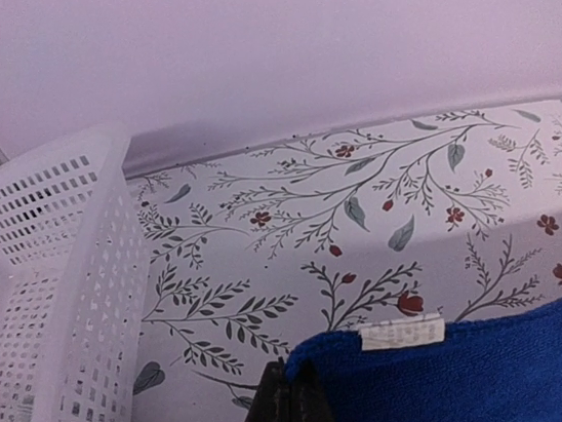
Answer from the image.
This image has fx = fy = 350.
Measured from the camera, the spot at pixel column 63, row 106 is 12 in away.
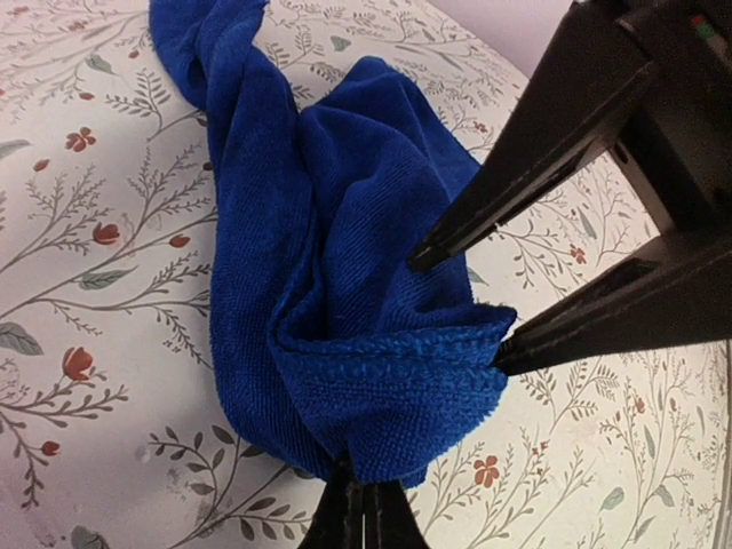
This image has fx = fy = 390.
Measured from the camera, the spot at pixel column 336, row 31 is 12 in away.
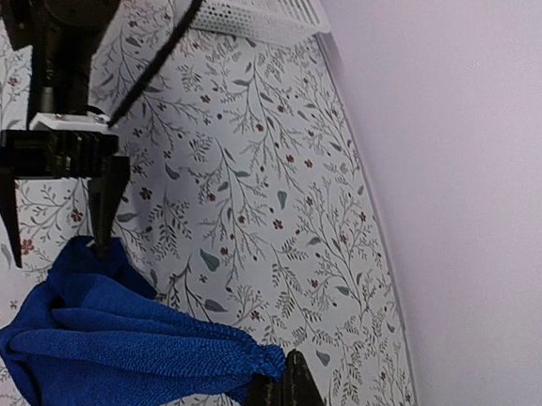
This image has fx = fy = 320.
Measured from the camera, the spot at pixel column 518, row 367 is 14 in away.
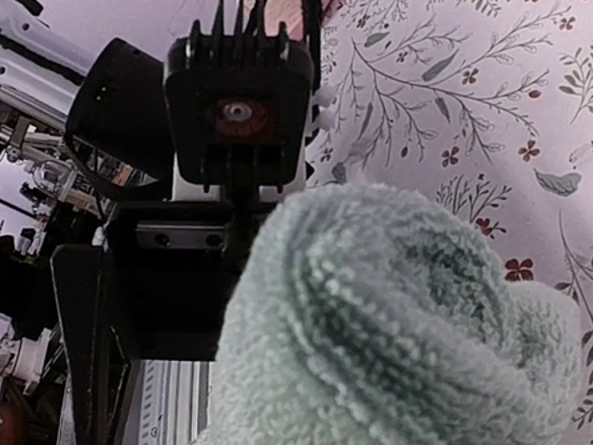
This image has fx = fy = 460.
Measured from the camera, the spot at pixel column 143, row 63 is 8 in away.
